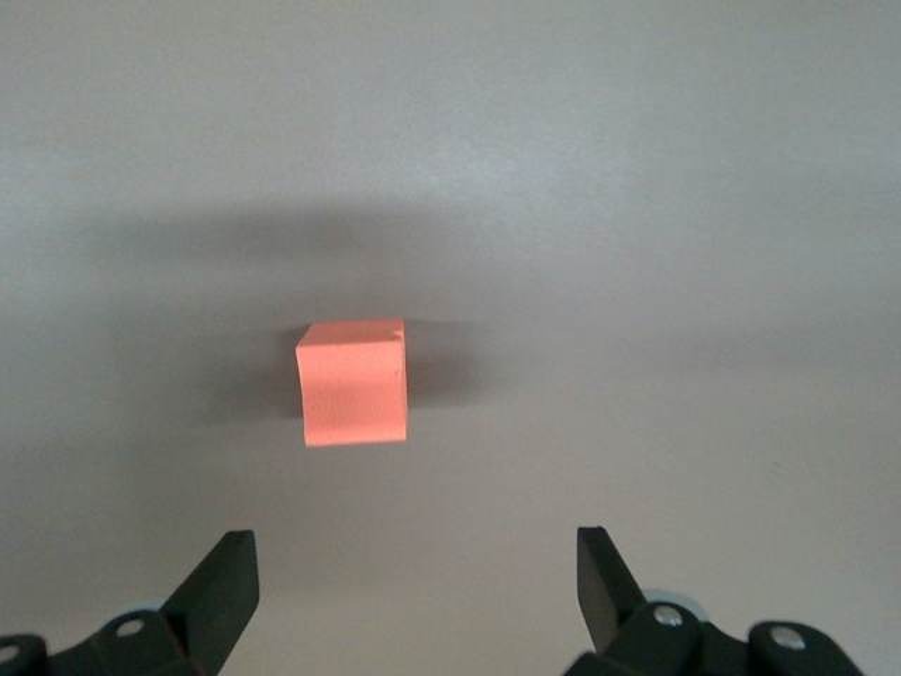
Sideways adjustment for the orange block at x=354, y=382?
Looks like 4.4 cm to the left.
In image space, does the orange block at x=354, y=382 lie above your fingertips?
Yes.
